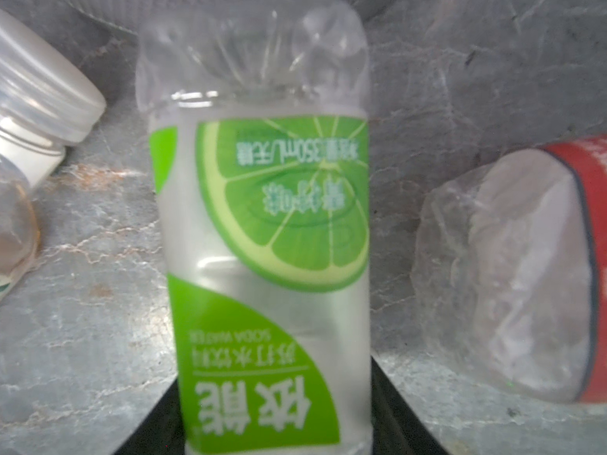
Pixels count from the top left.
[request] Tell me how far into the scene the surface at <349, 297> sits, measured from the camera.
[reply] 6.2cm
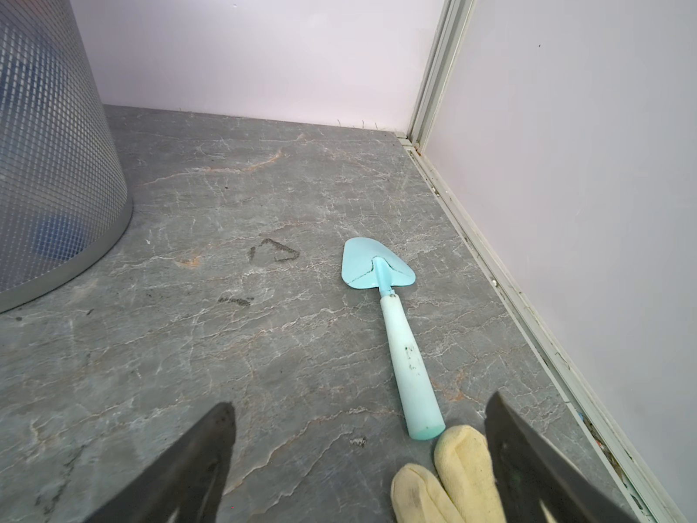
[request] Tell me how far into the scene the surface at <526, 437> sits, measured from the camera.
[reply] 7.2cm
